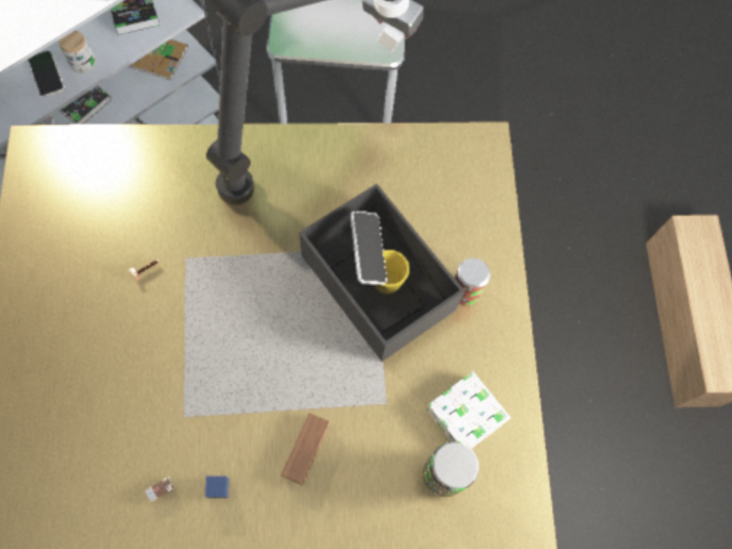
The distance from the camera to the spot at pixel (551, 399) exceeds that to the phone at (368, 248) by 0.93 metres.
The distance from the camera to the spot at pixel (348, 231) exceeds that to the spot at pixel (228, 118) by 0.23 metres.
In camera coordinates, the block at (305, 449) has a depth of 1.43 metres.
The camera sees the box at (467, 412) at a depth of 1.46 metres.
Comparing the spot at pixel (232, 189) with the spot at pixel (539, 322), the object at greater depth is the spot at pixel (539, 322).
